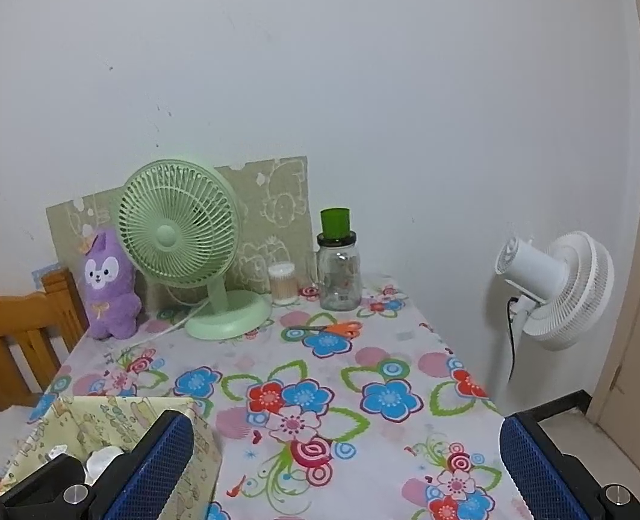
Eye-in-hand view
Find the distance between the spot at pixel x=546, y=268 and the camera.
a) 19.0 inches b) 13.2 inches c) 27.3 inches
c
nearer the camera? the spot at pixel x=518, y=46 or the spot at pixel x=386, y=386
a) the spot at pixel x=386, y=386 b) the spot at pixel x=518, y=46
a
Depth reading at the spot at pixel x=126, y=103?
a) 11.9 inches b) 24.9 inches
b
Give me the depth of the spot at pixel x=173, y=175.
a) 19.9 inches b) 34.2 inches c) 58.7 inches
a
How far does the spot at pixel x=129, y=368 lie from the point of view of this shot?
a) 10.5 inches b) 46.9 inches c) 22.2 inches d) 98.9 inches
c
